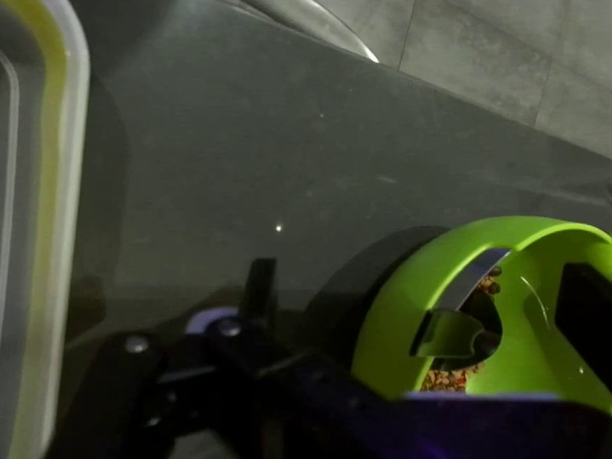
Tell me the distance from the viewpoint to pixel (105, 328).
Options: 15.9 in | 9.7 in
9.7 in
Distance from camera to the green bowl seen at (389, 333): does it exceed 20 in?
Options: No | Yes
No
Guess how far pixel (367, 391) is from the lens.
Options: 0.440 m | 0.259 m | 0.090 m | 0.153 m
0.090 m
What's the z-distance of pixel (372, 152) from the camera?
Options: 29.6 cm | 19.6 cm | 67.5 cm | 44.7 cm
29.6 cm
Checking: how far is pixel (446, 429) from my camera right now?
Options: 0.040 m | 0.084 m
0.084 m
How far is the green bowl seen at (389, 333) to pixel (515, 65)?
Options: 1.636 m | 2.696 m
1.636 m
